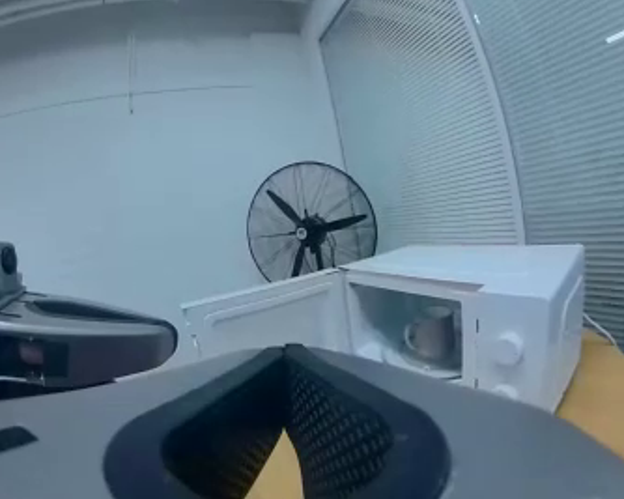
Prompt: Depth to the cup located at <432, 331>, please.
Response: That's 56.3 cm.

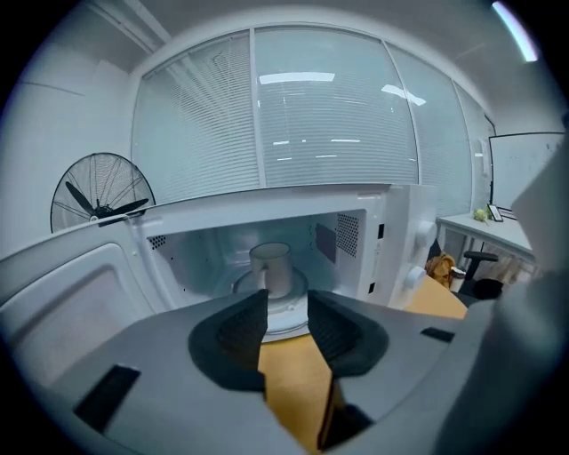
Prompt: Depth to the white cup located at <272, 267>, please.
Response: That's 22.6 cm.

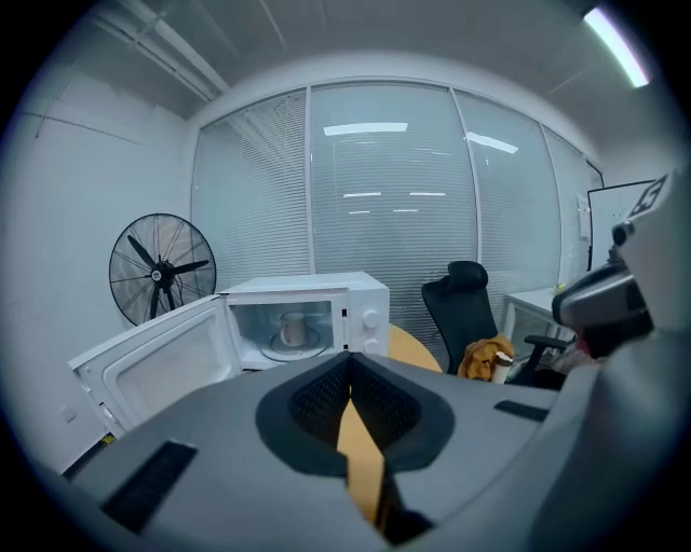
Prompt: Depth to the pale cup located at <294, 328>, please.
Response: That's 46.7 cm.

